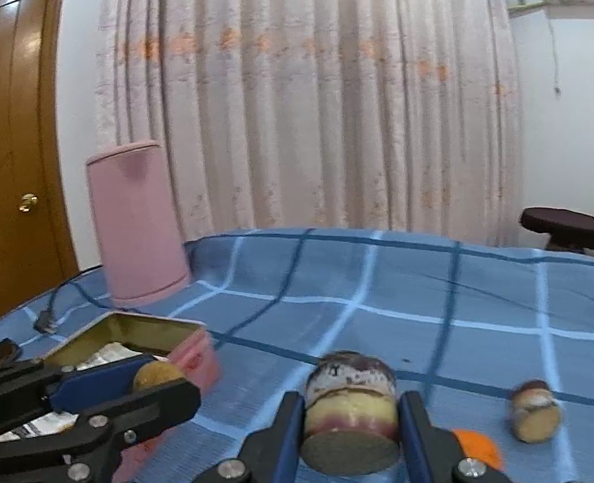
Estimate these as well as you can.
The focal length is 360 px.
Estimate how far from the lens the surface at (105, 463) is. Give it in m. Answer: 0.079
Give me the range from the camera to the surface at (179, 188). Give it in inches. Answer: 44.2
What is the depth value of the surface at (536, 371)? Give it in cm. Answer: 22.8
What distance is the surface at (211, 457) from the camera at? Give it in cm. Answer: 19.4
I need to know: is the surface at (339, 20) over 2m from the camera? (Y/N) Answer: N
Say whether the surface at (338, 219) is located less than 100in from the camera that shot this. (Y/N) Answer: Y
